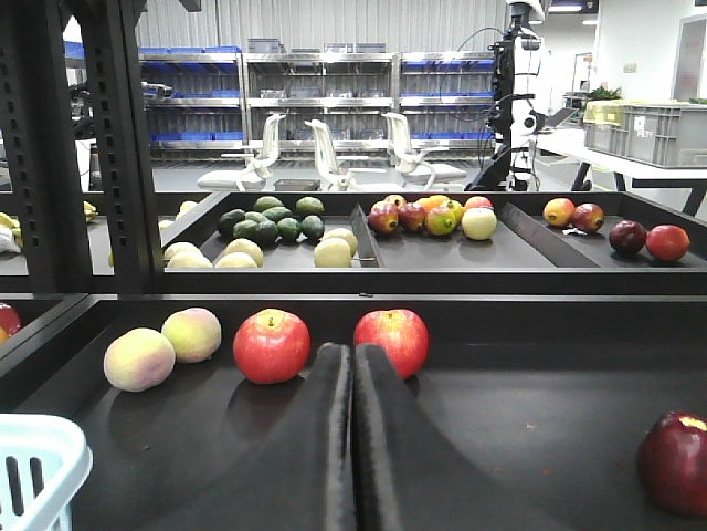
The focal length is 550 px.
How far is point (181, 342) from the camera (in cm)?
73.4
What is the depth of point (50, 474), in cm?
36.4
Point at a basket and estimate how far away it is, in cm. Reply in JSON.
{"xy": [45, 453], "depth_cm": 36.3}
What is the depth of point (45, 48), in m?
0.79
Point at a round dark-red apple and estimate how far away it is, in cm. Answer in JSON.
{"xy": [271, 342], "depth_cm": 67.3}
